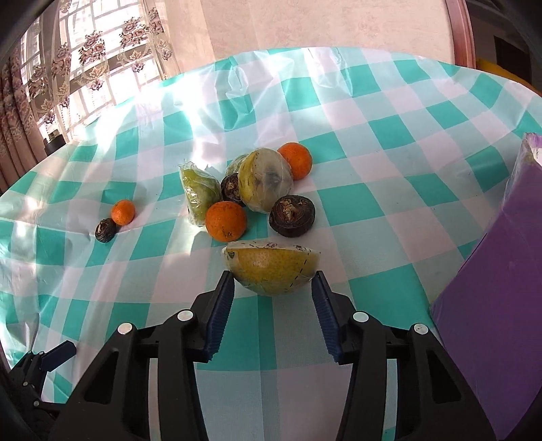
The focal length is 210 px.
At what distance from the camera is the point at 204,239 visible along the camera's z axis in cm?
20.3

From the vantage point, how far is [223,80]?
27.5cm

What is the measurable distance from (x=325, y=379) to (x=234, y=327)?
71 mm

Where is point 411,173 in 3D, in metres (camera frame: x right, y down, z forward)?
(0.174, -0.065, 0.214)

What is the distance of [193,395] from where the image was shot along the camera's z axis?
0.042m

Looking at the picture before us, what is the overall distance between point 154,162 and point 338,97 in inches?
13.00

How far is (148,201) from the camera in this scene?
0.956 ft

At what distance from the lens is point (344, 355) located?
6.1cm

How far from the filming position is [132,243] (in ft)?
0.739

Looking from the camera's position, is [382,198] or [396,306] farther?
[382,198]

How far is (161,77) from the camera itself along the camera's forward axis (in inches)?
35.47

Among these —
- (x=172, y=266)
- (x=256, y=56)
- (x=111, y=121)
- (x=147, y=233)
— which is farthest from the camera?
(x=111, y=121)

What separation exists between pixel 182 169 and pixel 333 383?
21.9 centimetres

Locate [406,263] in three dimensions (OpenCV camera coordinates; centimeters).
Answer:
(10.6, 3.1, 13.9)

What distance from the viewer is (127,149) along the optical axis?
0.306m

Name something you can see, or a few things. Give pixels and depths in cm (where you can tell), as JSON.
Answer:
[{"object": "checked tablecloth", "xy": [372, 203], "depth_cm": 19.3}, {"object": "pink wall", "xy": [338, 24]}, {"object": "curtained window", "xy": [68, 68]}, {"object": "purple box", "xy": [491, 305]}]

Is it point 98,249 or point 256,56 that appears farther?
point 256,56

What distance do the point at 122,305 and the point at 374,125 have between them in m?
0.393
